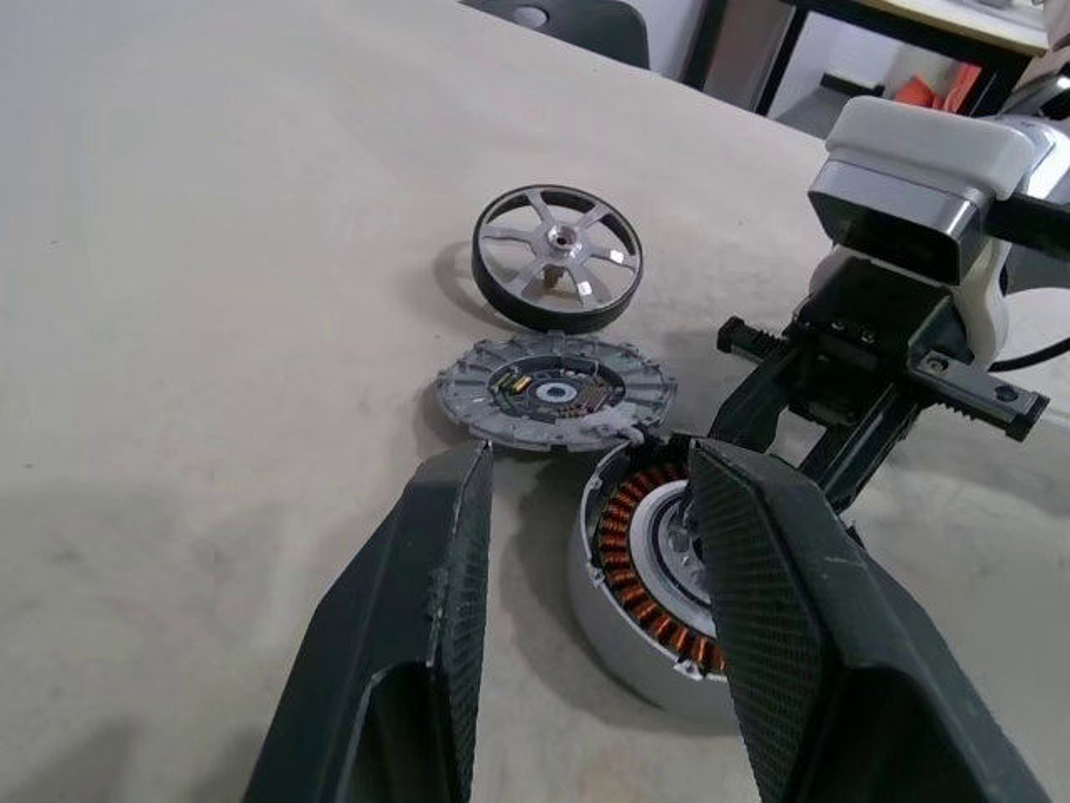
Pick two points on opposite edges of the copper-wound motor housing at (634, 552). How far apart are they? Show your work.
Actual size ~ 7.6 cm
Edge pixels: (617, 450), (661, 706)
Size in pixels = sqrt((661 - 617)**2 + (706 - 450)**2) = 260 px
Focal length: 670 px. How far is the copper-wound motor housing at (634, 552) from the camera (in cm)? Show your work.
Distance from the camera = focal length * actual size / size in pixels = 670 * 7.6 / 260 = 19.6 cm
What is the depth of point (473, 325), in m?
0.285
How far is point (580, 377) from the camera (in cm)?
25.6
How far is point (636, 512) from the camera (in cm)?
19.7
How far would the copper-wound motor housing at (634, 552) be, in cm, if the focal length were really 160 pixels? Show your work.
Distance from the camera = focal length * actual size / size in pixels = 160 * 7.6 / 260 = 4.7 cm
